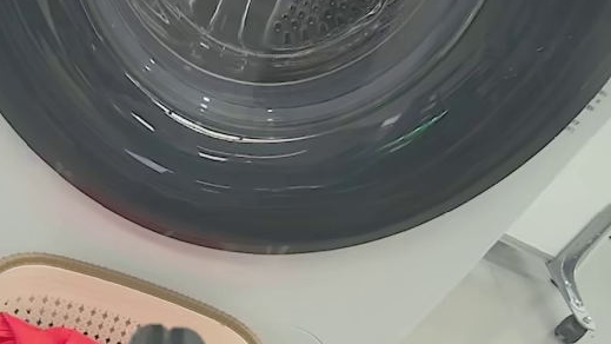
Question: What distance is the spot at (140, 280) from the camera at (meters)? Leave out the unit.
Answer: 0.513

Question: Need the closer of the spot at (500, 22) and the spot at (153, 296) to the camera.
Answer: spot at (500, 22)

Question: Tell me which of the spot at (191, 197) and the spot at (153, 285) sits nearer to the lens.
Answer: spot at (191, 197)

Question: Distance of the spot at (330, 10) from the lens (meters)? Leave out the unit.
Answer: 0.463

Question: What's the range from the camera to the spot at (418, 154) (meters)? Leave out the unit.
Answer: 0.449

